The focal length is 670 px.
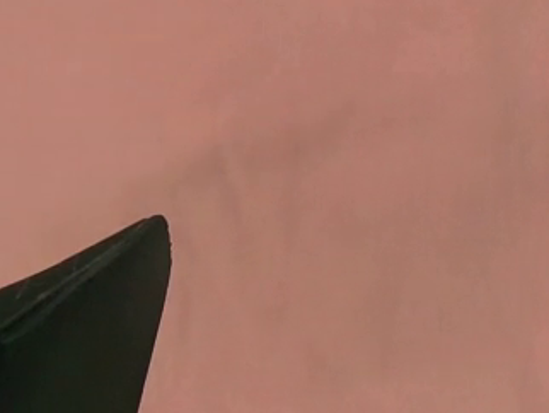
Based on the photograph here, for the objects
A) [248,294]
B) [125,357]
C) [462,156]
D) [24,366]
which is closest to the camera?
[24,366]

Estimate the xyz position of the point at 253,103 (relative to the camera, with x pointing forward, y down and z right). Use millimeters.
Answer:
(319, -49, -9)

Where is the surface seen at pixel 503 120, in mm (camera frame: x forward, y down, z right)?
(306, -41, 109)

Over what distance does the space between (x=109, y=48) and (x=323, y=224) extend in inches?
5.12

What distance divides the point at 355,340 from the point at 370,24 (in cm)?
15.3

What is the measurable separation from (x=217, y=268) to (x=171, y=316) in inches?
1.31

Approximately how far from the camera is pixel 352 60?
310mm

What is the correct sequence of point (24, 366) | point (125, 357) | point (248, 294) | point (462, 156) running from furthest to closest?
point (248, 294)
point (462, 156)
point (125, 357)
point (24, 366)

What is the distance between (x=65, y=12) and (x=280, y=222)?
0.461 ft

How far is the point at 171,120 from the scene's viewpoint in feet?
1.068

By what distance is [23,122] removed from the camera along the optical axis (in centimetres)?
33.4

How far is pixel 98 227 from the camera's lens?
339 millimetres

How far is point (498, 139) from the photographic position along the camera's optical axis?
308mm

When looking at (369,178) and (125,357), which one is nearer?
(125,357)

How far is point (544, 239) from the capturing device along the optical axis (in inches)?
12.37

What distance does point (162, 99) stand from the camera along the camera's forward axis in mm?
324

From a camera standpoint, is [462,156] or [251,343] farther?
[251,343]

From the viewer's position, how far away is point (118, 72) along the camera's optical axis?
32.4cm

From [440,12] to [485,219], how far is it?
101mm

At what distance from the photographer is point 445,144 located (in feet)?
1.023

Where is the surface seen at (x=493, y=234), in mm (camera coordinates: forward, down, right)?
(317, 14, 106)

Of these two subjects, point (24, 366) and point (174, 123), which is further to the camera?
point (174, 123)
